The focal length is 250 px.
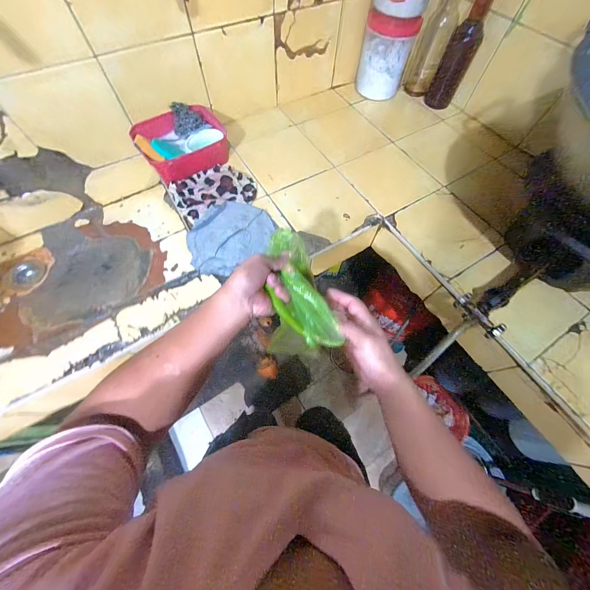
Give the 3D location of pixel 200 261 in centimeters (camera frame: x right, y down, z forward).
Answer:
(-19.7, -7.1, 53.3)

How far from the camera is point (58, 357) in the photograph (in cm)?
44.3

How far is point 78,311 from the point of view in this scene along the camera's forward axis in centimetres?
60.5

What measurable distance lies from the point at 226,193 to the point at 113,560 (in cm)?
60.9

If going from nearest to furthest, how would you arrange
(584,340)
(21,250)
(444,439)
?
(444,439), (584,340), (21,250)

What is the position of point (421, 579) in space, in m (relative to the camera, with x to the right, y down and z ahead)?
(0.083, 0.187, 0.167)

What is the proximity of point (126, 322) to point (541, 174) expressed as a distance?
2.715 ft

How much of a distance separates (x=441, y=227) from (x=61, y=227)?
0.977m

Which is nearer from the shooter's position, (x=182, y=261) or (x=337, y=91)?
(x=182, y=261)

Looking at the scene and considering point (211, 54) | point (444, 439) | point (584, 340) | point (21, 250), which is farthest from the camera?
point (21, 250)

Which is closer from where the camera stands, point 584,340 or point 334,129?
point 584,340

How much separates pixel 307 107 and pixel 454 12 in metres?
0.421

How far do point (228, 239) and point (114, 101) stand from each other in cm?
40.0

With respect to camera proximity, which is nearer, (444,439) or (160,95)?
(444,439)

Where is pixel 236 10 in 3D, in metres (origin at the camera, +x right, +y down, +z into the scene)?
(-0.127, -0.617, 0.553)

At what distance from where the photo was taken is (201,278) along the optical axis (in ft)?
1.712

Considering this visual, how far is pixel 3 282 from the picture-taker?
2.025 feet

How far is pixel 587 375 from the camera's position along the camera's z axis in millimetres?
442

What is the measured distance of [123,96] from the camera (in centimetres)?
56.5

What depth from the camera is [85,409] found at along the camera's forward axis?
0.248 meters

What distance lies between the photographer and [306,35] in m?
0.654

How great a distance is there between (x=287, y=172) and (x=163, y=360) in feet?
1.808

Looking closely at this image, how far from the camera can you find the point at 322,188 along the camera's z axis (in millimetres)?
635
